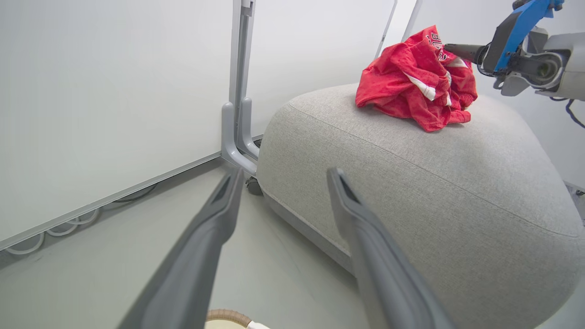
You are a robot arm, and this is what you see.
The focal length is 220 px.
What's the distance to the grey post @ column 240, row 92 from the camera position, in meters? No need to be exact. 0.69 m
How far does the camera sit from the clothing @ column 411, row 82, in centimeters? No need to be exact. 37 cm
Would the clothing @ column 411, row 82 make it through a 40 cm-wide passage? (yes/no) yes
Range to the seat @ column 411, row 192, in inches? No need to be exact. 13 in
